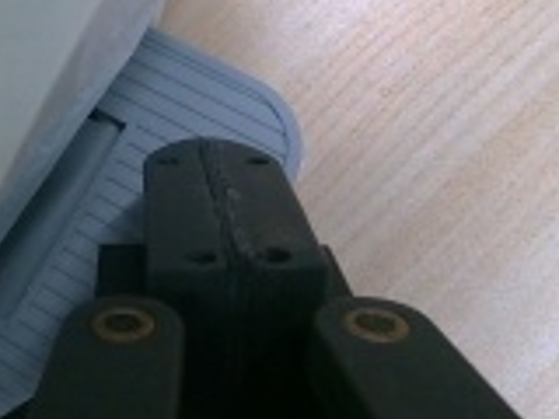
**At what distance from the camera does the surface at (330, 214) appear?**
12.5 cm

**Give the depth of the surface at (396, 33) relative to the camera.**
13.5 cm

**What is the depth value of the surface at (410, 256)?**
12.2 cm

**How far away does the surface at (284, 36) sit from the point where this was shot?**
13.5 cm

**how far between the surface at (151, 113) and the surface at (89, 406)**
6.6 cm

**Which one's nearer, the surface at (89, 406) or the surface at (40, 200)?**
the surface at (89, 406)

